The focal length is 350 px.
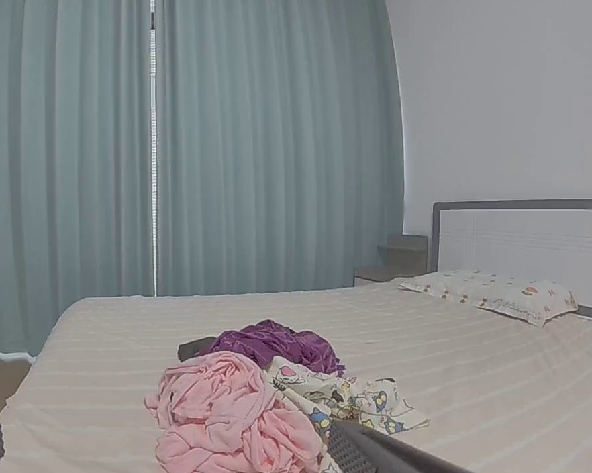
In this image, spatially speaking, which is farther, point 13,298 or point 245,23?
point 245,23

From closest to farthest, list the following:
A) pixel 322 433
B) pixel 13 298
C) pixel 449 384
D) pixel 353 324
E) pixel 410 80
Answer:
pixel 322 433
pixel 449 384
pixel 353 324
pixel 13 298
pixel 410 80

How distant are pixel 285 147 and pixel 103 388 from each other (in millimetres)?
1701

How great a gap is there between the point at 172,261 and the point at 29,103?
1.156 m

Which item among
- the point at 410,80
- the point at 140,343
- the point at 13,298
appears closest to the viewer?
the point at 140,343

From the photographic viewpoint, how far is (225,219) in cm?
187.3

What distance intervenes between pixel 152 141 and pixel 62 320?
3.487ft

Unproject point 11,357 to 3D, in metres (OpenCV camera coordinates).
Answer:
(-1.518, 0.686, 1.404)

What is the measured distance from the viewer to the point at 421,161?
229.4 cm

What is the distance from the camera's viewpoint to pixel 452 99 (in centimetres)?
203.0

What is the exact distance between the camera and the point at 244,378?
1.655ft

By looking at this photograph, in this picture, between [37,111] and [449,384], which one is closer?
[449,384]

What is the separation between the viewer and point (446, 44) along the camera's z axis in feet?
6.549

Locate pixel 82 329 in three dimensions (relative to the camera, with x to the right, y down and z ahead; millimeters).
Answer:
(-647, 294, 913)

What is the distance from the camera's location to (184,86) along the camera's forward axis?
1743mm

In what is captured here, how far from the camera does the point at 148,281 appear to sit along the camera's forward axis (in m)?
1.684

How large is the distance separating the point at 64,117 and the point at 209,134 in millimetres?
779

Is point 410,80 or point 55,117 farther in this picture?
point 410,80

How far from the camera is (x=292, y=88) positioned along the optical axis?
2.038 meters

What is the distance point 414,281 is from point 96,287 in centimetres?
159.4

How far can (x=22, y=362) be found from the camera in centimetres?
138.4

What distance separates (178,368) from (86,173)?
4.654 feet

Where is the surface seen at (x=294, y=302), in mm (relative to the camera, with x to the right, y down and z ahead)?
(2, 274, 1488)
